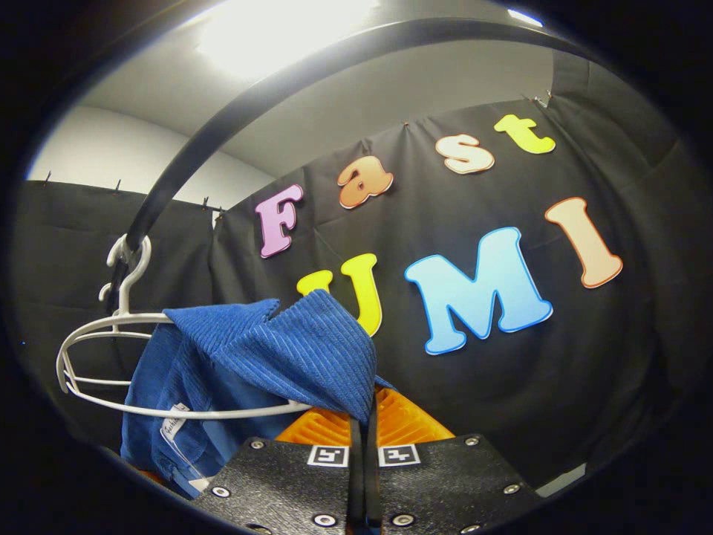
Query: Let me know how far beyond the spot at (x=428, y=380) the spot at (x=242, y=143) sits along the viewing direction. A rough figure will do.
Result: approx. 1.38 m
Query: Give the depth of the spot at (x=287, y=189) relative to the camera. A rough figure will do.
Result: approx. 1.00 m
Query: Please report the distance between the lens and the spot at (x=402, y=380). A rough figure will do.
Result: approx. 0.60 m
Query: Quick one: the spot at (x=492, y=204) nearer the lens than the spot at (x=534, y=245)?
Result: nope
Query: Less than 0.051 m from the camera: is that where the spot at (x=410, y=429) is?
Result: nope
